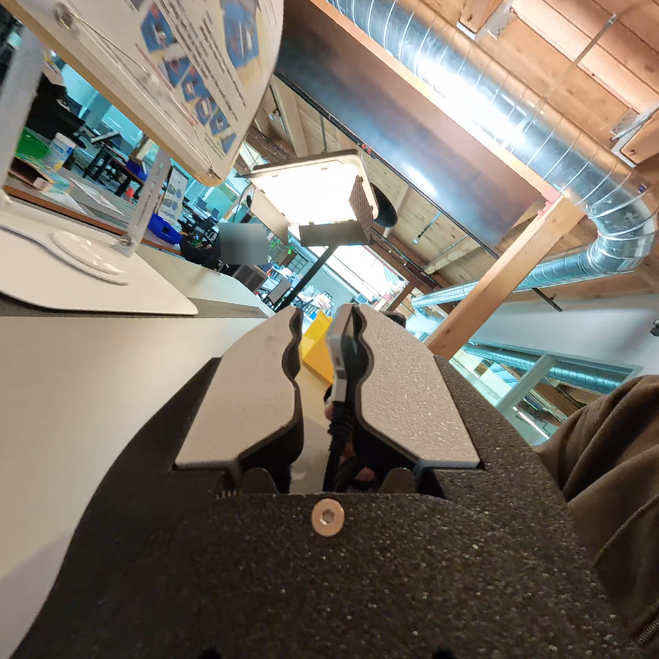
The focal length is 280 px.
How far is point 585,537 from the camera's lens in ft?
0.924

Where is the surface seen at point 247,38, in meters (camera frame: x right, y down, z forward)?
(-0.100, -0.355, 0.337)

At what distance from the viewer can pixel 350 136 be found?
320.4 centimetres

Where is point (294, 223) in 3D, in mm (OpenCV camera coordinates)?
(-105, -316, 822)

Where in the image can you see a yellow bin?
(315, 342)

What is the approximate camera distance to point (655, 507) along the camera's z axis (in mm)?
249

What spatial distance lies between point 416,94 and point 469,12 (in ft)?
1.687

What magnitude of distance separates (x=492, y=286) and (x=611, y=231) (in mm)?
645

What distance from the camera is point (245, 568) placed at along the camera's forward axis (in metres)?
0.044

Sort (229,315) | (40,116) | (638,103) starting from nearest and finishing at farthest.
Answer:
1. (229,315)
2. (638,103)
3. (40,116)

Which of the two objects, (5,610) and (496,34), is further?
(496,34)

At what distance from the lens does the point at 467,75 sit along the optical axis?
149.6 cm

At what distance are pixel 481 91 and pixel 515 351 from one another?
12.048 feet

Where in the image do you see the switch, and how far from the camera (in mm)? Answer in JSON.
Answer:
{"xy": [338, 342], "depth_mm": 178}

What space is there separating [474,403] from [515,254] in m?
2.236

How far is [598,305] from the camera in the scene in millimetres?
2885

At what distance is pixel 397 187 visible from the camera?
4.607 meters

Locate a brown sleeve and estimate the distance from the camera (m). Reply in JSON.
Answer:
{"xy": [588, 463], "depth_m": 0.325}

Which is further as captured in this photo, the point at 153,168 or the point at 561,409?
the point at 561,409

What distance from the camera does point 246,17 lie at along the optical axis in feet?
1.056
